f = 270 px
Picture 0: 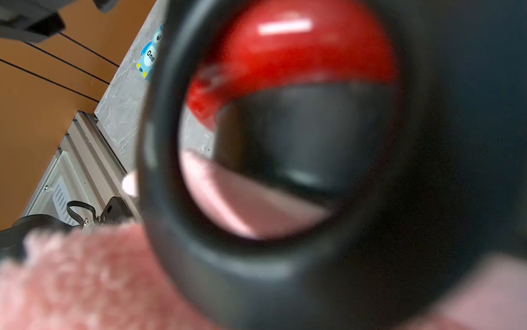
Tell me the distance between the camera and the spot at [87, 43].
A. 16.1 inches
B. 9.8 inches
A. 16.1 inches

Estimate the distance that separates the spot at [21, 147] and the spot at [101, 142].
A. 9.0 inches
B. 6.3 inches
B. 6.3 inches

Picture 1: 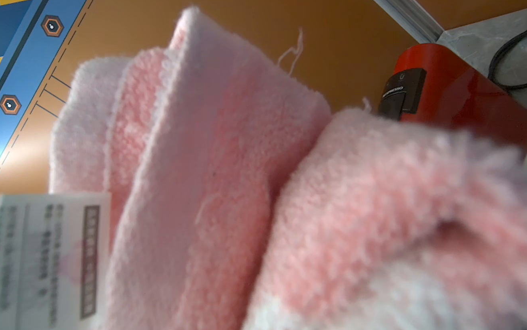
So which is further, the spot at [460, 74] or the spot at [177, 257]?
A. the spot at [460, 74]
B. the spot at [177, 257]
A. the spot at [460, 74]

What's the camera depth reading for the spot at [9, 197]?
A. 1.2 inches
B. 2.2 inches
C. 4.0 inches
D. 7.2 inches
B. 2.2 inches

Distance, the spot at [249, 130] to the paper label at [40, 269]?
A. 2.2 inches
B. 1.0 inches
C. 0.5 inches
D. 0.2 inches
A. 2.2 inches

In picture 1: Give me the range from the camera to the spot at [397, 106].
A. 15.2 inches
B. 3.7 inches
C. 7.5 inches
A. 15.2 inches

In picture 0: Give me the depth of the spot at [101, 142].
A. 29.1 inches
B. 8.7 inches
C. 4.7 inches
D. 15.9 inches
D. 15.9 inches

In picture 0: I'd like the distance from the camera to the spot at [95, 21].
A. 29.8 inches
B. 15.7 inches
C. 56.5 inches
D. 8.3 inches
B. 15.7 inches

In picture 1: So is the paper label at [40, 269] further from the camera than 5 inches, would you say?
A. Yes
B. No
B. No

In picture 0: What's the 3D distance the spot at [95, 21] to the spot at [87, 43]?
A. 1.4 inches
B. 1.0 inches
A. 1.4 inches

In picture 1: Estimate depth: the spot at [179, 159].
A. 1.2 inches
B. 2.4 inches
B. 2.4 inches

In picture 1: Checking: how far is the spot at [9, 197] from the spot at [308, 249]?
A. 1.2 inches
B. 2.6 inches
B. 2.6 inches

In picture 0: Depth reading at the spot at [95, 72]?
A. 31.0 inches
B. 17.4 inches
B. 17.4 inches

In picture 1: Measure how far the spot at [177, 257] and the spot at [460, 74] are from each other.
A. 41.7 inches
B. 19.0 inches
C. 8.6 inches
B. 19.0 inches

